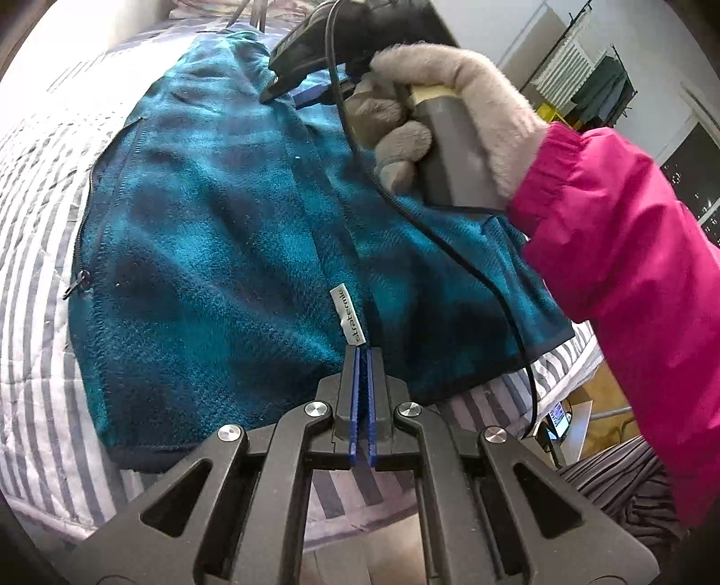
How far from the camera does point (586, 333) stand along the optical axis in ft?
0.82

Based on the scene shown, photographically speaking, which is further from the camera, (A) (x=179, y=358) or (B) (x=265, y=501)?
(A) (x=179, y=358)

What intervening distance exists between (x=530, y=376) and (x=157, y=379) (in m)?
0.24

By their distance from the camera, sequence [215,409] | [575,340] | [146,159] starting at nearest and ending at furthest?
[215,409]
[146,159]
[575,340]

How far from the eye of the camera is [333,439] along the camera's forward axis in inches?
2.73

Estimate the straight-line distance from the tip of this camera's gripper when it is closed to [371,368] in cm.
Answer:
2.9

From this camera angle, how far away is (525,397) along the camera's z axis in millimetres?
172

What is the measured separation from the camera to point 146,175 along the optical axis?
0.12m

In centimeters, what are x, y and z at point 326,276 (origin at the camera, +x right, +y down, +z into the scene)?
(-1.9, -0.5, 14.4)

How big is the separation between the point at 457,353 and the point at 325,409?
0.11 m

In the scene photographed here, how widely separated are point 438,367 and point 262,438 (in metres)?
0.12

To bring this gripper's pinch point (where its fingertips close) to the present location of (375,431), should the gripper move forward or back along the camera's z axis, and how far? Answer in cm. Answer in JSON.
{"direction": "back", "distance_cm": 5.9}

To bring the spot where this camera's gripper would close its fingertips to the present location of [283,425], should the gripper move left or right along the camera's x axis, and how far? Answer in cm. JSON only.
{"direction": "left", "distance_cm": 2.2}

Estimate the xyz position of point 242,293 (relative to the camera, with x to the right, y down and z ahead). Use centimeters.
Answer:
(-5.7, 0.3, 12.1)

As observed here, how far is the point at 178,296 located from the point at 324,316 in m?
0.07

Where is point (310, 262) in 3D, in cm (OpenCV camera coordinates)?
(-2.7, -1.2, 14.3)

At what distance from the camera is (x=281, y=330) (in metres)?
0.12

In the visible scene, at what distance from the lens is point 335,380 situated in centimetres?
9.6

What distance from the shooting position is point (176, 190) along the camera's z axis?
0.13 meters

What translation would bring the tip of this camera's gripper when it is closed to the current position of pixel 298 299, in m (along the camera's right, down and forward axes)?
(-0.031, -0.028, 0.002)

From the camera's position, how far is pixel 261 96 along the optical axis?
0.627 ft

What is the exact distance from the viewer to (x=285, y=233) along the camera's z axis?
143 millimetres

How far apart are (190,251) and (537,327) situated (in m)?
0.27

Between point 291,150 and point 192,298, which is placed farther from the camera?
point 291,150

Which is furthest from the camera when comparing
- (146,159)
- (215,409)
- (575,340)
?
(575,340)

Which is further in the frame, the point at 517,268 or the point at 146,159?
the point at 517,268

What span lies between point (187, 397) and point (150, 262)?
0.07m
